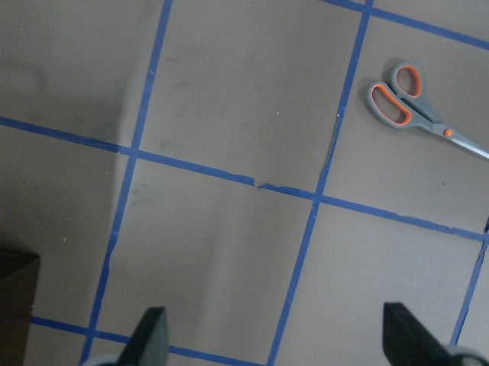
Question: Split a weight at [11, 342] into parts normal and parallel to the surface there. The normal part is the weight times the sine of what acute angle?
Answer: Approx. 2°

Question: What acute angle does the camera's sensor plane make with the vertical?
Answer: Approx. 83°

